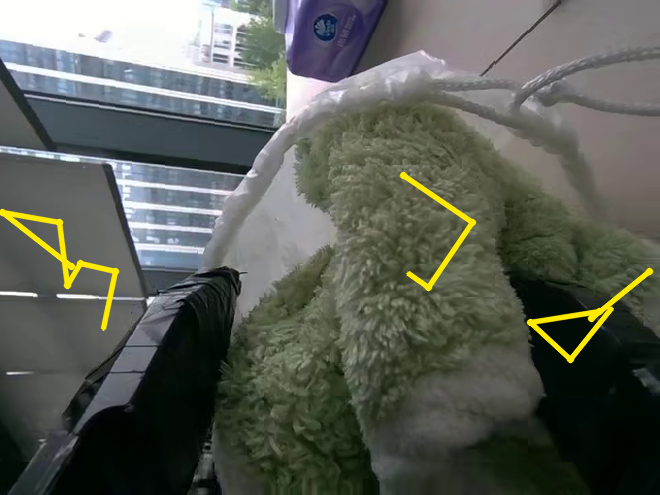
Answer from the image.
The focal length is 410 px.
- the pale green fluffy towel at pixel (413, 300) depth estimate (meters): 0.063
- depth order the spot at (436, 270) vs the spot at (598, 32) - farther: spot at (598, 32)
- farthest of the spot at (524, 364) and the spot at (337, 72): spot at (337, 72)
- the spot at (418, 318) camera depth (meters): 0.062
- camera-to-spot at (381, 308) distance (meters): 0.063
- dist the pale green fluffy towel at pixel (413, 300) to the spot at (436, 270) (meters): 0.007
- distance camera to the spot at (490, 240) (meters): 0.072
